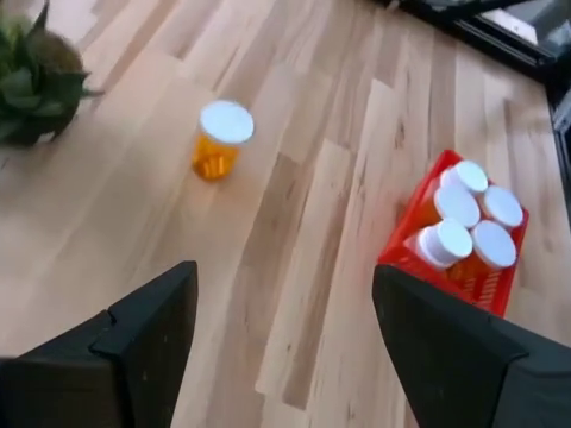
(1) how far should the hand go to the side and up or down to be in front of the small potted plant
Report lengths in mm.
Solution: 169 mm left, then 47 mm up
(2) How far should the end effector advance along its axis to be level with the small potted plant? Report lengths in mm.
Solution: 154 mm
